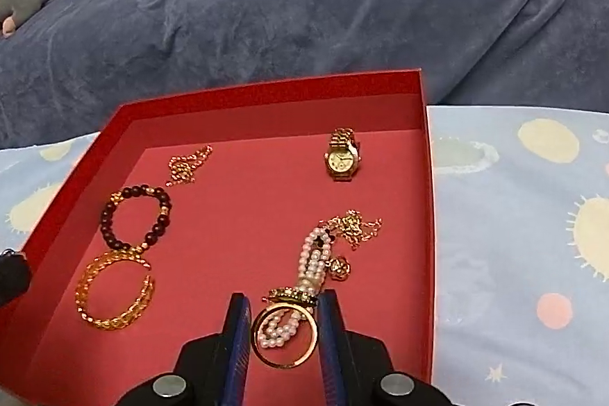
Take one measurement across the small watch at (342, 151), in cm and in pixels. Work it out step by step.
Real size ≈ 3.3 cm
Edge pixels: (342, 128), (342, 180)
Apparent size = 180 − 128 = 52 px
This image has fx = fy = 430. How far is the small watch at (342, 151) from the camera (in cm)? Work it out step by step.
Distance = focal length × real size / apparent size = 430 × 3.3 / 52 = 27.3 cm
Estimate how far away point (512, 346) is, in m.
0.17
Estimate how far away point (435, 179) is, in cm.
26.0
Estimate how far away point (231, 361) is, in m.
0.09
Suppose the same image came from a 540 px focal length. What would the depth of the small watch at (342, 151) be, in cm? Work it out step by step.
Distance = focal length × real size / apparent size = 540 × 3.3 / 52 = 34.3 cm
